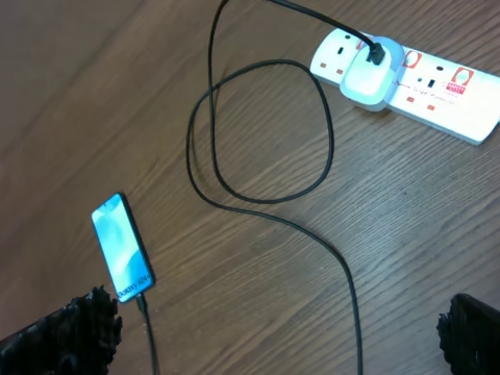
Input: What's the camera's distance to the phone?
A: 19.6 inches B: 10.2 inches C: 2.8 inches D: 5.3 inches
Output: A
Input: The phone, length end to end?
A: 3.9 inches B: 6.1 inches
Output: B
